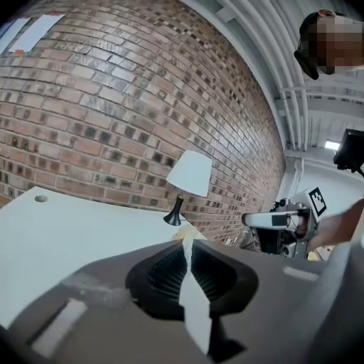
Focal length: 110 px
Query: Does the brick wall at x=97, y=106 or pixel x=210, y=222 sit farther from the camera?
Result: Pixel x=210, y=222
Query: Can you tell how far pixel x=190, y=96 is from the camera? Roughly is fine.
Result: Approximately 54 cm
Query: Estimate the distance between the camera and pixel x=192, y=93. Roughly is fine.
Result: Approximately 54 cm
Query: Could you estimate how far pixel x=281, y=141 is from the camera? Roughly is fine.
Result: Approximately 165 cm
Query: Which is further into the scene, pixel x=237, y=226 or pixel x=176, y=100?
Result: Pixel x=237, y=226
Query: Given 300 cm, is pixel x=271, y=191 nearer the camera than that? (Y/N)
Result: Y
